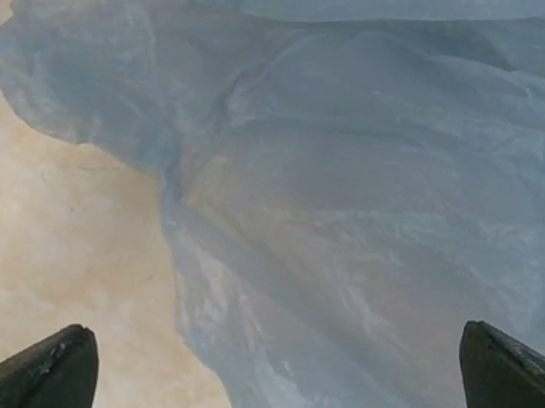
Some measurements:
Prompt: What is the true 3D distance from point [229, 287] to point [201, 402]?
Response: 4.2 in

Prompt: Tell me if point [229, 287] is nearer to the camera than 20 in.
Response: yes

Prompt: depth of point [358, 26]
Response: 9.5 in

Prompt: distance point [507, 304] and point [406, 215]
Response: 1.7 in

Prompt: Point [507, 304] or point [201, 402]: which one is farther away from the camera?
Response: point [201, 402]

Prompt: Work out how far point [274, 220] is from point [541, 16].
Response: 4.4 in

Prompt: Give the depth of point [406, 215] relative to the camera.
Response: 8.4 in

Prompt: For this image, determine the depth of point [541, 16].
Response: 8.8 in

